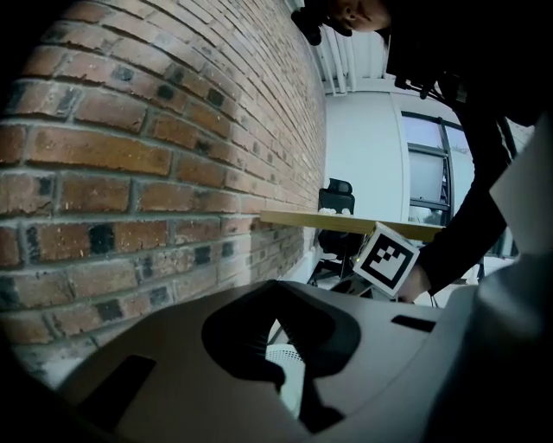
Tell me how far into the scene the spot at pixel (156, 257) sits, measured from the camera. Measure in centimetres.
Close to 17.3 centimetres.
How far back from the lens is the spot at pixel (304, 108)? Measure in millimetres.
725 millimetres or so.
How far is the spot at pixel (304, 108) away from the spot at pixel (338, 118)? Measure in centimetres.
Straight line: 134.3 centimetres.
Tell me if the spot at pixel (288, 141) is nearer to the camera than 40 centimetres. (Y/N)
N
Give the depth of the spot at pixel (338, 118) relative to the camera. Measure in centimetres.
I'd say 156.0 centimetres.
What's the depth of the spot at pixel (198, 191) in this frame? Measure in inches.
The spot at pixel (198, 191) sits about 9.3 inches away.
